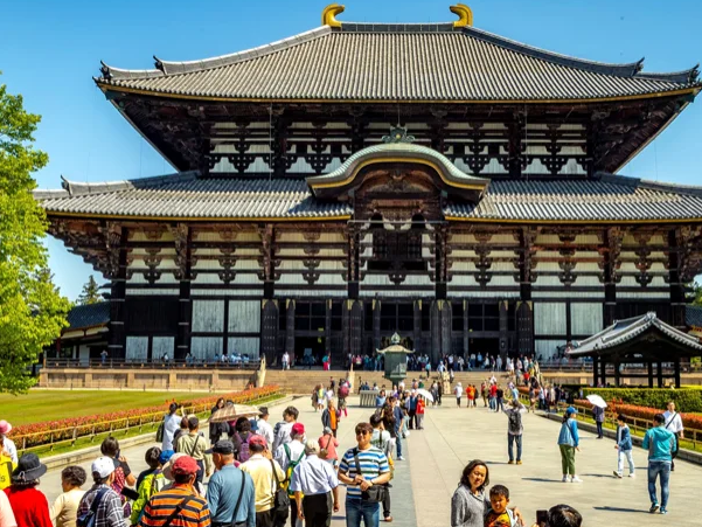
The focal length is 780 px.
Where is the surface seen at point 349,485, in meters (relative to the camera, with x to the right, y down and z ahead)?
(-0.01, 2.79, 9.81)

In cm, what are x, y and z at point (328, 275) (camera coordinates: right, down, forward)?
(-130, 69, 4615)

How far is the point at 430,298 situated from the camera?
149ft

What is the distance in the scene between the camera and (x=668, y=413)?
16.8m

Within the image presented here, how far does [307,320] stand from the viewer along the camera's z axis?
46452 mm

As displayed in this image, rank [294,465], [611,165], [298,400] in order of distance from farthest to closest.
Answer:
[611,165] → [298,400] → [294,465]

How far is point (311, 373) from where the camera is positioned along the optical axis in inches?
1643

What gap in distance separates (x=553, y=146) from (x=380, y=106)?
1135 cm

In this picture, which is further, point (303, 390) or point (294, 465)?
point (303, 390)

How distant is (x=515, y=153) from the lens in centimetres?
4929

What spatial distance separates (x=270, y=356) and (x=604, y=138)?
24.9 metres

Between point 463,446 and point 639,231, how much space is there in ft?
87.3

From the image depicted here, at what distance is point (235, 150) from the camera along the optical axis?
50.5 m

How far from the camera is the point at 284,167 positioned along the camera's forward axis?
49.8 meters

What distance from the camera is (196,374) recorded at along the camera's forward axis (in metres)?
41.8

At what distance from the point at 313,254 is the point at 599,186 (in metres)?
18.0

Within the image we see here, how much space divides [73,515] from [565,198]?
136ft

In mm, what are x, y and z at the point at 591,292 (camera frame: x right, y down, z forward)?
(14184, 1718, 45635)

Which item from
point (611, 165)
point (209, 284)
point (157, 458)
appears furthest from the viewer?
point (611, 165)

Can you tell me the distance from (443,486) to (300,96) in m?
35.0

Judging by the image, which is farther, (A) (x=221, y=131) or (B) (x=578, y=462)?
(A) (x=221, y=131)

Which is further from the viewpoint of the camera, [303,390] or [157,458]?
[303,390]

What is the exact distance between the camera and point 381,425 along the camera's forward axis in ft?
44.3
